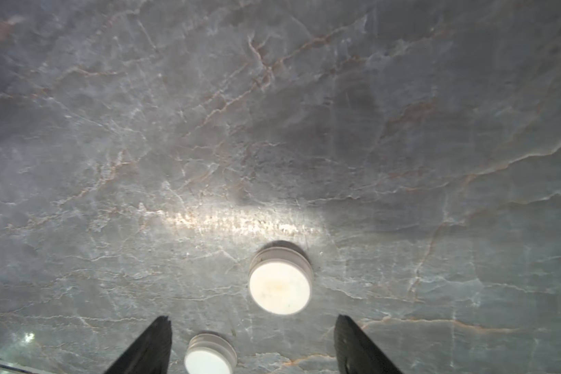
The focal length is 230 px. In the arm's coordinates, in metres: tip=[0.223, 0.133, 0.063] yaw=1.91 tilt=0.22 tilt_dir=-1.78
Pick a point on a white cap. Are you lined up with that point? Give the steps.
White cap: at (282, 272)
Going straight down, the gripper lands at: (266, 266)
Gap right in the picture ≈ 0.009 m
Gap up in the picture ≈ -0.002 m
Picture right, in the arm's axes = (cos(yaw), sin(yaw)) = (cos(1.91), sin(1.91)) = (-0.333, 0.943)
Picture up, in the arm's axes = (-sin(yaw), cos(yaw)) = (-0.943, -0.333)
Move = gap right × picture right + gap up × picture up = 0.009 × (-0.333, 0.943) + (-0.002) × (-0.943, -0.333) = (-0.001, 0.009) m
Goal = tip + move = (0.223, 0.133) + (-0.001, 0.009) = (0.222, 0.142) m
Length of the move = √((-0.001)² + 0.009²) = 0.009 m
Lined up (within 0.02 m)? 0.009 < 0.02, so yes
